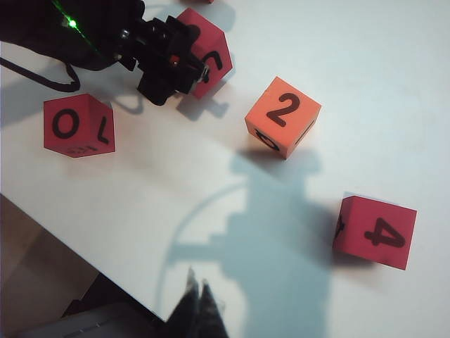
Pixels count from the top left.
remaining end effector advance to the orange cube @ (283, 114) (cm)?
21.5 cm
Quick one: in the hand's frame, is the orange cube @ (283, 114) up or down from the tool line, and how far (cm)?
3.0 cm down
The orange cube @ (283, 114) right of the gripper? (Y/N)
Y
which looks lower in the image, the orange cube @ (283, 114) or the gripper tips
the gripper tips
